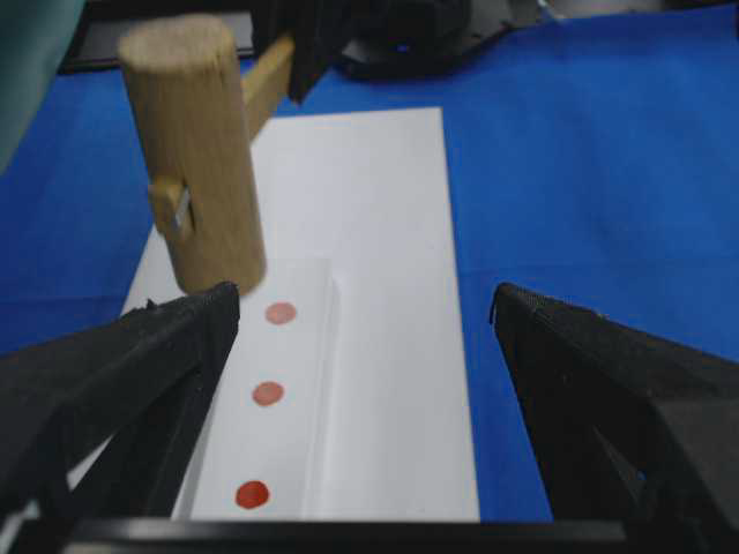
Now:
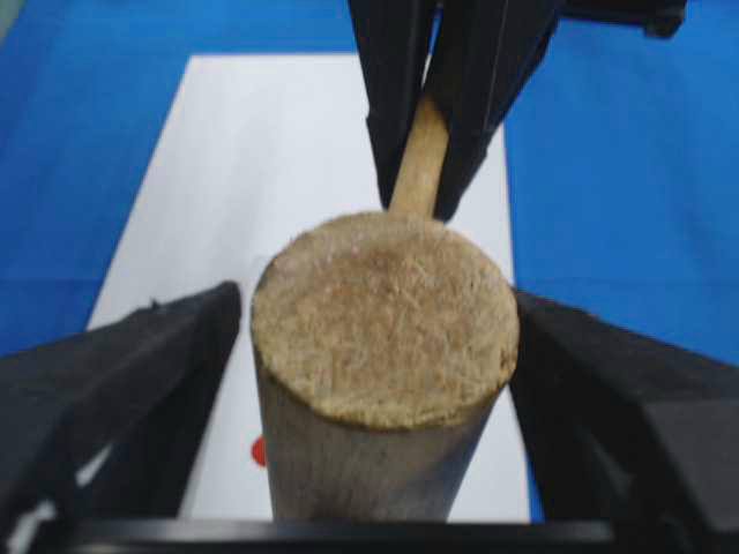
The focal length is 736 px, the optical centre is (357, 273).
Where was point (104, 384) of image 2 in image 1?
on the gripper
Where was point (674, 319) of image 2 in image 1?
[583, 291]
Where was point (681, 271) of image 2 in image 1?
[588, 257]
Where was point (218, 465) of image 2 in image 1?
[224, 408]
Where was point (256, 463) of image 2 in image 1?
[254, 404]
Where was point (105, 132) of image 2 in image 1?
[120, 185]
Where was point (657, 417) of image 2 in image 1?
on the gripper
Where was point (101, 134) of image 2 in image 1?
[116, 187]
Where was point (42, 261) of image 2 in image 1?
[72, 282]
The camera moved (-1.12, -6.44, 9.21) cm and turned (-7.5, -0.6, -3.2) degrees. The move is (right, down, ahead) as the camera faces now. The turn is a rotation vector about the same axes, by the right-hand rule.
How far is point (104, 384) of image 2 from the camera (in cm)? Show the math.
Match in image 1: it moves with the camera, so can't triangulate
Depth ≈ 10.0 cm
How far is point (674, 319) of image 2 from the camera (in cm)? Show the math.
Match in image 1: (583, 291)
Lens distortion: small
Corrected for the turn = (583, 291) rotated by (7.5, 0.6, 3.2) degrees = (594, 207)
Disparity in y = 207 - 319 = -112 px
Pixels from centre = 207 - 273 = -66 px
Depth = (focal length · move down - pixels from centre · move ahead) / disparity = (736 · (-6.44) - (-66) · 9.21) / (-112) = (-4739.84 - (-607.86)) / (-112) = -4131.98 / (-112) = 36.9 cm
